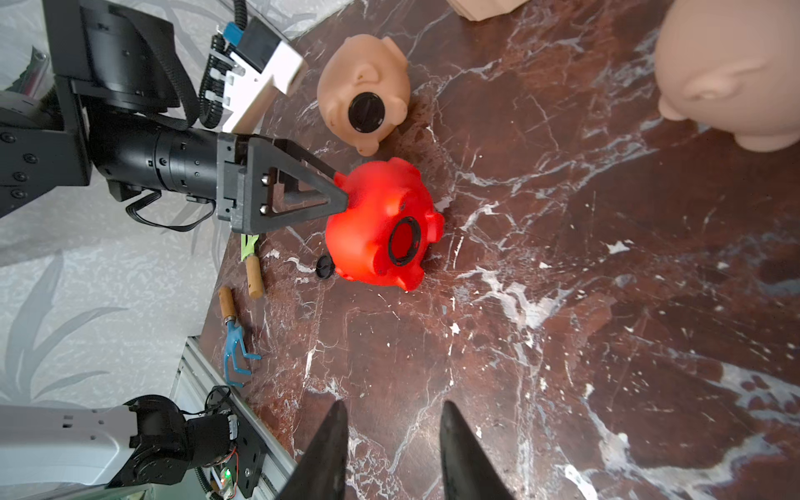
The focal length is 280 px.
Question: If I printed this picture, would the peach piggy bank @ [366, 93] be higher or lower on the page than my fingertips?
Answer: higher

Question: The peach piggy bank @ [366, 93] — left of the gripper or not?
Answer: yes

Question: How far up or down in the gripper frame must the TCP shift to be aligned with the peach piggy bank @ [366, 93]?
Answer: up: 0.096 m

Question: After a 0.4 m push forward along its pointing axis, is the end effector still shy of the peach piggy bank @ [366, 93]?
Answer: no

